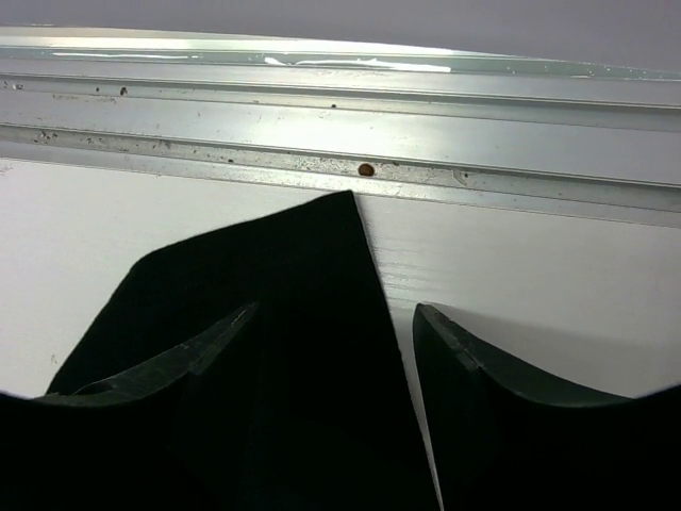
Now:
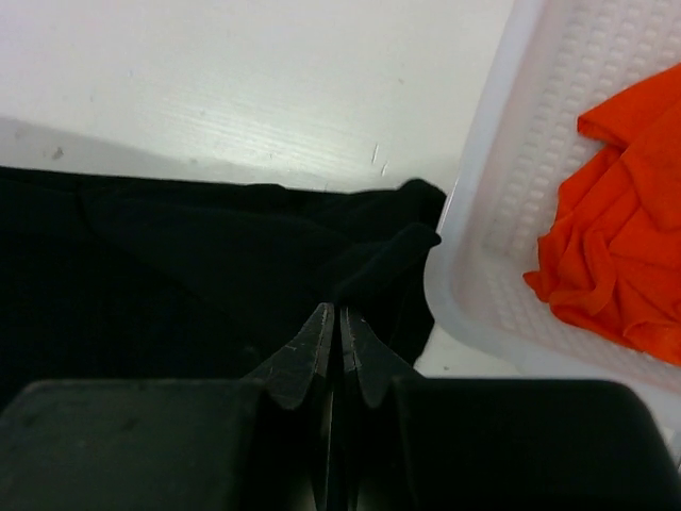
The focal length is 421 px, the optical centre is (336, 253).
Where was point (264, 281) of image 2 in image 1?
out of view
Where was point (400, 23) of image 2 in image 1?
out of view
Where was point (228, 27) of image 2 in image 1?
out of view
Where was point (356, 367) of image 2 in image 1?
on the gripper
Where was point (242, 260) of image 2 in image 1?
out of view
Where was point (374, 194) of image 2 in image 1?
out of view
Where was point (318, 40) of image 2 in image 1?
out of view
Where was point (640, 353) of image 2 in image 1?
out of view
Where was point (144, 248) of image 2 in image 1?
out of view
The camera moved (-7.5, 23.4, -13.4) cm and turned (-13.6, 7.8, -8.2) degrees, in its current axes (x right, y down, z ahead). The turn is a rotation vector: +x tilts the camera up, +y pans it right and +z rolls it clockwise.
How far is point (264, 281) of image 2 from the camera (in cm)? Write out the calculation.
Same point in image 1: out of view, so can't triangulate
Depth by eye ≈ 32.1 cm
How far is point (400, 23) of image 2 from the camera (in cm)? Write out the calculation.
Same point in image 1: out of view, so can't triangulate
Depth by eye ≈ 30.4 cm
